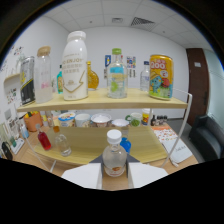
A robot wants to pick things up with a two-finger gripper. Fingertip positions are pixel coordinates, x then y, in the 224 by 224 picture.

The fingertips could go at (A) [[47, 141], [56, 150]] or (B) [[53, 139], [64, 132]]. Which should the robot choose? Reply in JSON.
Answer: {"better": "B", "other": "misses"}

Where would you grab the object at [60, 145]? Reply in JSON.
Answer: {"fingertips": [[53, 140], [65, 133]]}

